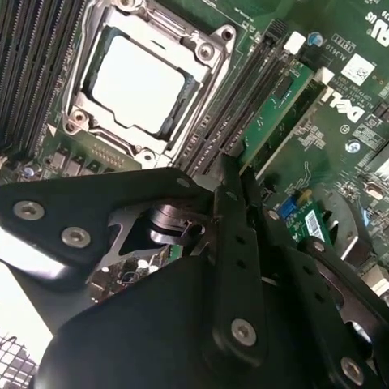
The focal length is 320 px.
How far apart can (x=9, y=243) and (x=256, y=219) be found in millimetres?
87

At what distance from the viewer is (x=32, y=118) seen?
203 millimetres

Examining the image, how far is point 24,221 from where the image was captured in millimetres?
73

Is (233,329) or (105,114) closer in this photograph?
(233,329)

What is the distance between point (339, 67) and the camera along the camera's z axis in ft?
0.53

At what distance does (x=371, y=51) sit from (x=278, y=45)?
1.93 inches

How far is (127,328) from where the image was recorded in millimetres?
64

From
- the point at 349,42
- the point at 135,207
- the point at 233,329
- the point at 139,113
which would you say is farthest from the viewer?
the point at 139,113

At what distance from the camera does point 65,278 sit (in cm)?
7.2

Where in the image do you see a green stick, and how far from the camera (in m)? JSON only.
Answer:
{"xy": [277, 113], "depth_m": 0.152}

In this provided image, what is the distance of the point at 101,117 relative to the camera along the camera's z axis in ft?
0.62

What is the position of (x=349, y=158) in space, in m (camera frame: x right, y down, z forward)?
(0.092, -0.021, 0.184)

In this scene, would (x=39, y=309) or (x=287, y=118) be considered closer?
(x=39, y=309)

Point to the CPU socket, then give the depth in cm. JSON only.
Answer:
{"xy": [142, 82], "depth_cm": 17.5}

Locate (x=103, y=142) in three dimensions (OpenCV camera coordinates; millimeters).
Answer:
(-57, -32, 204)

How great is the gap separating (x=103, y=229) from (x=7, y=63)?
15.9cm

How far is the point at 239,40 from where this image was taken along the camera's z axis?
0.16 meters

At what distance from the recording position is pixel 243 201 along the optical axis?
0.429 ft

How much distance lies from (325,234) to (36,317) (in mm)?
126
